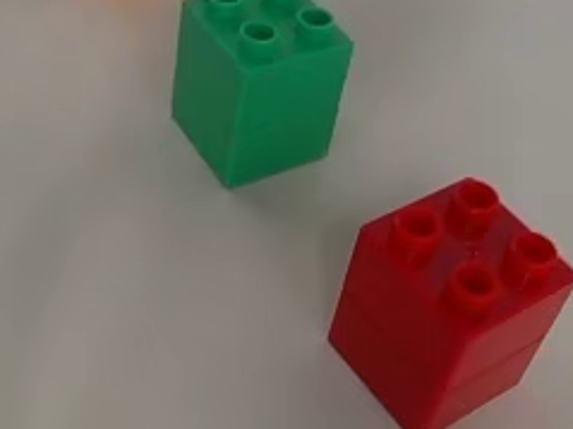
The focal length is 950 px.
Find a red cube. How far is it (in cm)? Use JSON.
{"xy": [456, 300], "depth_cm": 17.5}
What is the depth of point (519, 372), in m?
0.204
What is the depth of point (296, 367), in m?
0.207
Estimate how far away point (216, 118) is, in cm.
23.8
